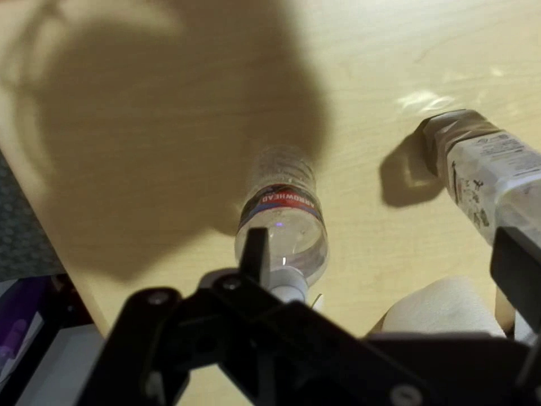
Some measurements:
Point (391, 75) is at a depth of 37.4 cm.
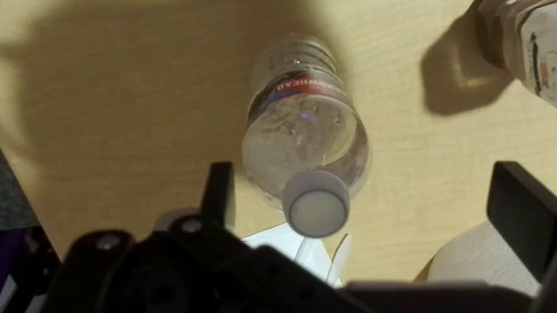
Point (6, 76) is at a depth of 37.3 cm.
